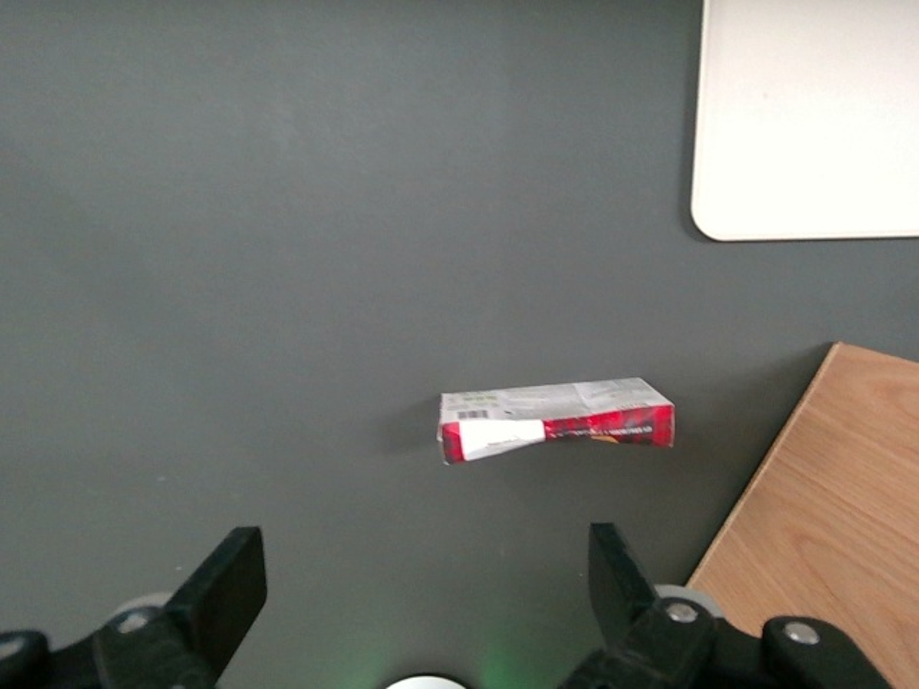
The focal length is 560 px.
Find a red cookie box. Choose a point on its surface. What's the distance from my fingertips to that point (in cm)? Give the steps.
Where the fingertips would meet: at (422, 530), depth ≈ 16.3 cm
Red cookie box: at (556, 419), depth ≈ 49.9 cm
Ahead = object depth − fingertip depth = 49.9 − 16.3 = 33.6 cm
Right of the fingertips ≈ 9.5 cm
Down from the fingertips ≈ 0.8 cm
Straight-line distance = √(ahead² + right² + down²) = √(33.6² + 9.5² + 0.8²) = 34.9 cm
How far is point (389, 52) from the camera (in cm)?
51.8
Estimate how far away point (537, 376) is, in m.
0.593
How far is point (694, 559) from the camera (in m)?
0.645
